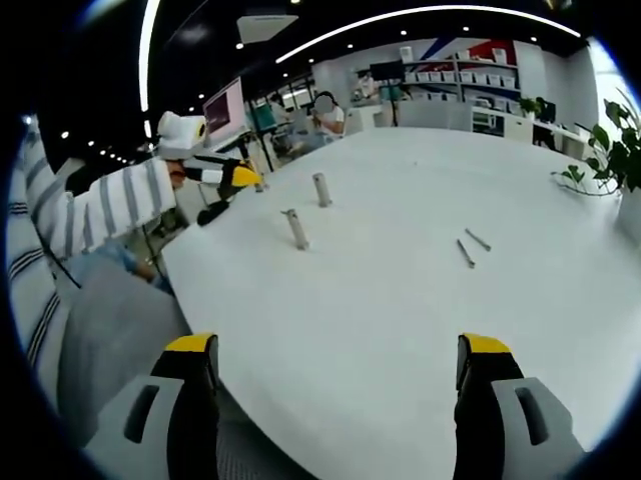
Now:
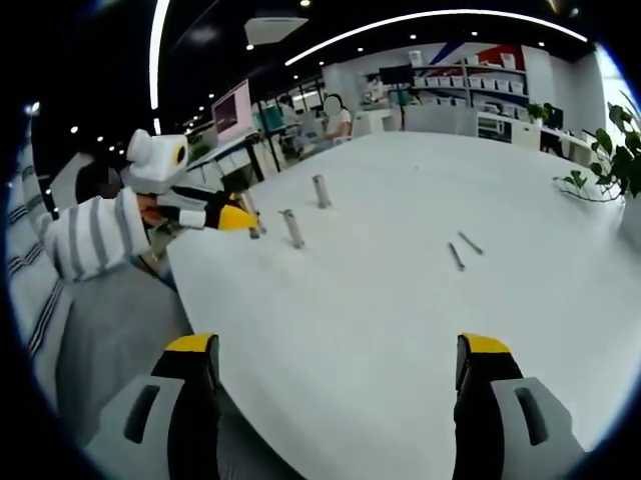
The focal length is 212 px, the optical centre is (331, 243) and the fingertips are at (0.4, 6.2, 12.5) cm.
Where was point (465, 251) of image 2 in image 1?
[472, 247]
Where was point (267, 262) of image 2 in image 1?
[268, 262]
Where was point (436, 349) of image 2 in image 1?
[438, 348]
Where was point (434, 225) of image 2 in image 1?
[435, 223]
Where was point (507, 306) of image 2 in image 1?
[514, 302]
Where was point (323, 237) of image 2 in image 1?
[325, 236]
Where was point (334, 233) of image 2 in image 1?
[337, 232]
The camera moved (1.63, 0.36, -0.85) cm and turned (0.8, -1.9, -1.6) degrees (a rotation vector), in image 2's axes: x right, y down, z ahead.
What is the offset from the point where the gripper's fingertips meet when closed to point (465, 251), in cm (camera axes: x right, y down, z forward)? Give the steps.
Match in image 1: (472, 247)
Lens distortion: too large to triangulate
Depth ≈ 23.6 cm
Right of the camera ≈ 17.2 cm
Down from the camera ≈ 1.0 cm
From the fingertips = (right, down, depth) - fingertips = (17.2, 1.0, 23.6) - (0.4, 6.2, 12.5) = (16.8, -5.2, 11.1) cm
Between the fingers? no
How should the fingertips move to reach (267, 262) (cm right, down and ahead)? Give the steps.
Match in image 1: (268, 262)
Lens distortion: small
Corrected for the turn = (268, 262) rotated by (-0.8, 1.9, 1.6) degrees = (275, 263)
Disparity in x = 275 - 267 = 8 px, too small to triangulate
Depth ≈ 31.2 cm
Right of the camera ≈ -9.8 cm
Down from the camera ≈ 2.9 cm
From the fingertips = (right, down, depth) - fingertips = (-9.8, 2.9, 31.2) - (0.4, 6.2, 12.5) = (-10.2, -3.3, 18.7) cm
Between the fingers? no
